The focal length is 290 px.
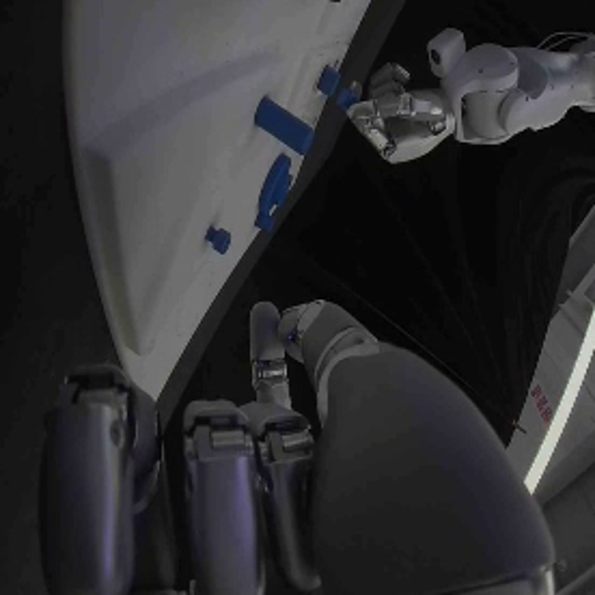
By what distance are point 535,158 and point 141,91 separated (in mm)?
1341

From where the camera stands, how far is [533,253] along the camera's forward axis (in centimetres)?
99.9

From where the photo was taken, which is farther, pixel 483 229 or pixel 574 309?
pixel 574 309

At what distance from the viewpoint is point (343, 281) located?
33.38 inches

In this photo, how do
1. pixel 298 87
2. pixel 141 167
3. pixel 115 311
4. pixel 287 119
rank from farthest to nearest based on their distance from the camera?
pixel 298 87
pixel 287 119
pixel 115 311
pixel 141 167

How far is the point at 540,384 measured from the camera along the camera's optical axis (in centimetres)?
197.4

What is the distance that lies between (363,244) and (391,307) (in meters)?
0.19

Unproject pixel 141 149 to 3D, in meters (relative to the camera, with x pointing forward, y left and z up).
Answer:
(0.088, 0.051, 0.040)

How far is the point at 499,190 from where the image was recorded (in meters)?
0.90

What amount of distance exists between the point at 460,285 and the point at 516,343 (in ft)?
1.52

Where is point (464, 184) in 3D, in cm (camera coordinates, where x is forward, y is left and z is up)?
(87.2, -54.6, 33.1)

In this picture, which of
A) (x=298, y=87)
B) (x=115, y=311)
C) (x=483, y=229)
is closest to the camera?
(x=115, y=311)

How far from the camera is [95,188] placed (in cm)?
8.5

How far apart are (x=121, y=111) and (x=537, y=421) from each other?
2918 mm

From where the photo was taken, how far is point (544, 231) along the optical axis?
98.8cm

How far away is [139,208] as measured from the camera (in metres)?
0.10

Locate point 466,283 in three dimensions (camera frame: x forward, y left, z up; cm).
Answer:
(94.4, -60.3, 6.1)

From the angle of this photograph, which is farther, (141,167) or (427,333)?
(427,333)

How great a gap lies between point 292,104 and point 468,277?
3.017 ft

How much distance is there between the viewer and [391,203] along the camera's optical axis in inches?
33.29

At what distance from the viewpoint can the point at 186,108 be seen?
10.3 centimetres

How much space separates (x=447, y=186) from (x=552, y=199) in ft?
2.05

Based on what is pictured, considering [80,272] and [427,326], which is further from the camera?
[427,326]
